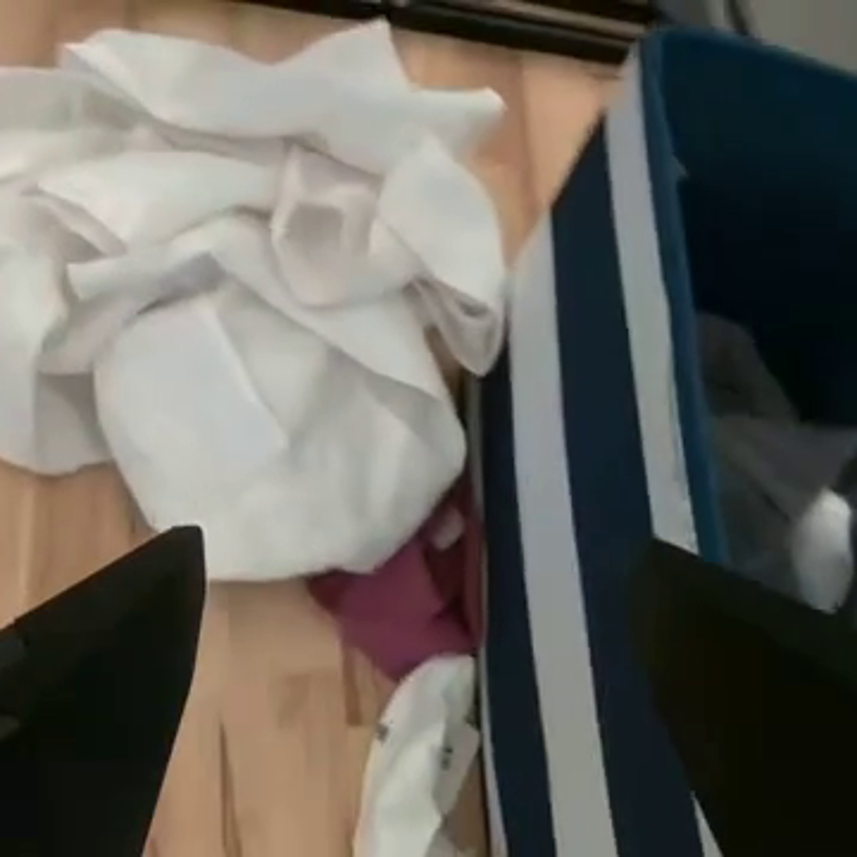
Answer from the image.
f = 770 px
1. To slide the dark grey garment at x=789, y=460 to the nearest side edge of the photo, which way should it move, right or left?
right
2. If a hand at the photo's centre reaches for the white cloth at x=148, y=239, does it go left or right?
left
